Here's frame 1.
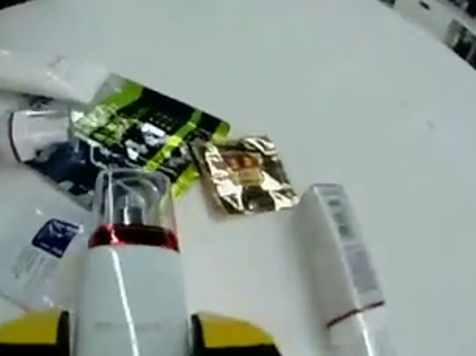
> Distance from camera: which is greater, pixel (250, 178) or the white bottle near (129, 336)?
pixel (250, 178)
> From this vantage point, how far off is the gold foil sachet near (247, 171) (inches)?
8.8 inches
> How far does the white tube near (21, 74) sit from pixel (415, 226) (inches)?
13.4 inches
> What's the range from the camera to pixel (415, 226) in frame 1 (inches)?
9.5 inches
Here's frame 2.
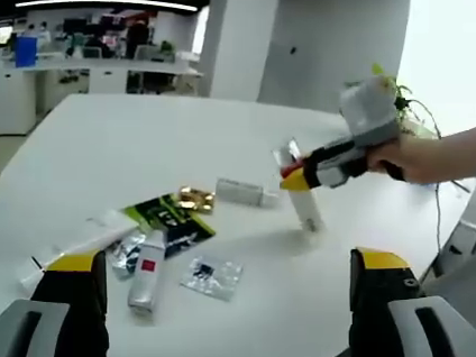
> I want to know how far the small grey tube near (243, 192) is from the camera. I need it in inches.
16.8 inches
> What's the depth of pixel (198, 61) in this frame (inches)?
114.4 inches
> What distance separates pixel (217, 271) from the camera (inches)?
11.3 inches
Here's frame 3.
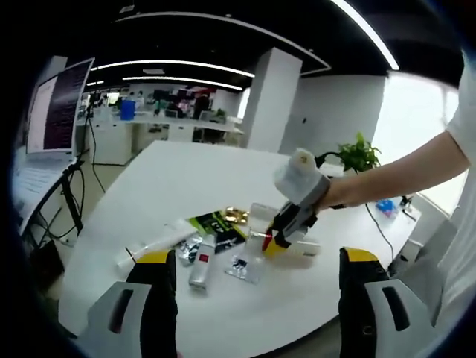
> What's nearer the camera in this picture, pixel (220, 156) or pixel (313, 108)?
pixel (220, 156)
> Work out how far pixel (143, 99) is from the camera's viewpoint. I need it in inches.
148.0 inches
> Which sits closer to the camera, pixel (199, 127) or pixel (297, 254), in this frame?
pixel (297, 254)
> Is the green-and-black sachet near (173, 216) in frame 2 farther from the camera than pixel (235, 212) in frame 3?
no
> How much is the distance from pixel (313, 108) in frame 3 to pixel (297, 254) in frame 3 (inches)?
131.1 inches
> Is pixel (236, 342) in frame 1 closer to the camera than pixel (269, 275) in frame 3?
yes
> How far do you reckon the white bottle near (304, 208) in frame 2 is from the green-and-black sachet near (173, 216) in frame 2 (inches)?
7.9 inches
